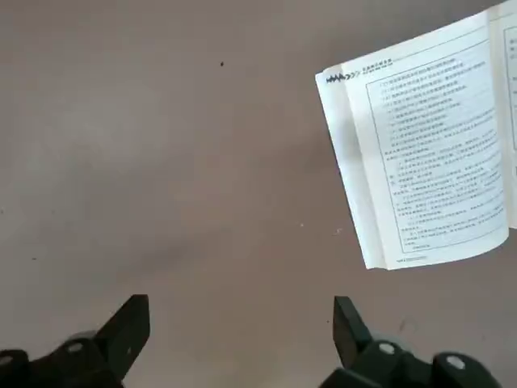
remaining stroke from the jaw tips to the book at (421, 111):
0.15 m
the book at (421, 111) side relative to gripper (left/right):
Right
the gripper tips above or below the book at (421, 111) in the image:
Below
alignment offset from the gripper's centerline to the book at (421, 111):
Right: 0.16 m and up: 0.11 m
